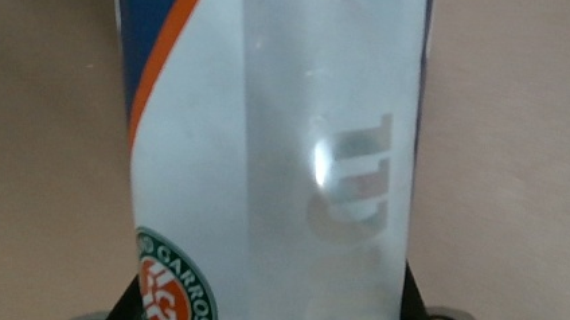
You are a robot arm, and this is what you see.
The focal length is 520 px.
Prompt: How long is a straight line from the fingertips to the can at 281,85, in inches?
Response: 3.6 in

